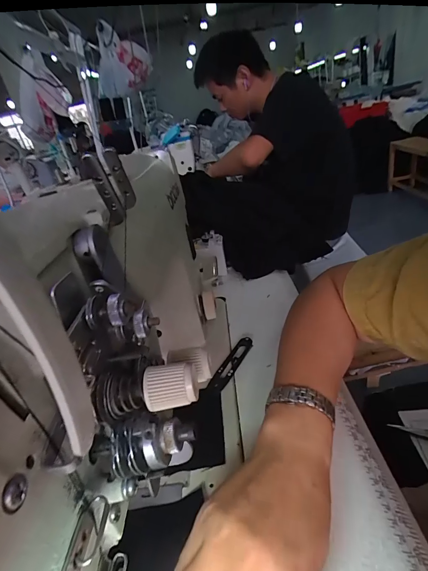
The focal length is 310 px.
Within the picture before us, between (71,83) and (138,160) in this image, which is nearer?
(138,160)

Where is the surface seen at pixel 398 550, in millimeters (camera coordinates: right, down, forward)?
(130, 187, 219)

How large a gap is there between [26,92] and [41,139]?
0.229 meters

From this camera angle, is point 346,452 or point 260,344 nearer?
point 346,452

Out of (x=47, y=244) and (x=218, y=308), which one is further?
(x=218, y=308)

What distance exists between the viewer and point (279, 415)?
0.253 m

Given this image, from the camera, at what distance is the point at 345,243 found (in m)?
1.220

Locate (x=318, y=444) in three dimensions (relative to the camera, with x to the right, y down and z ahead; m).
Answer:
(0.078, 0.119, 0.232)

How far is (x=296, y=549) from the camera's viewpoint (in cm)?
17.5

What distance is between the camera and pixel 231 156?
0.887 metres

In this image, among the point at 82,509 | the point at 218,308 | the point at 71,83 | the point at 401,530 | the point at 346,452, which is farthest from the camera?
the point at 71,83

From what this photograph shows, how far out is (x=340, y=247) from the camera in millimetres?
1214

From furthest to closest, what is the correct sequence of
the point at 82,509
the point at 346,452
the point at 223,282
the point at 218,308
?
1. the point at 223,282
2. the point at 218,308
3. the point at 346,452
4. the point at 82,509

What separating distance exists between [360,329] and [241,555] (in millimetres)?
226

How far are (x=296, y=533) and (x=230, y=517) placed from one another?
0.128ft

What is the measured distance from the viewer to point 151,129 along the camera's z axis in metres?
1.640

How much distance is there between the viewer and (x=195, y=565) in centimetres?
17.9

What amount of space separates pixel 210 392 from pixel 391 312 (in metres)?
0.213

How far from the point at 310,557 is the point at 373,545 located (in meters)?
0.082

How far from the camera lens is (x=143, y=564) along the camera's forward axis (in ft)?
0.746

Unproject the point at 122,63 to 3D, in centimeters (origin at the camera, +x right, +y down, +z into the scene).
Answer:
(-34.5, -83.8, 117.1)

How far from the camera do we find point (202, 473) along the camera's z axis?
28.6 cm

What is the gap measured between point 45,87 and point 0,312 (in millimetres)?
1561
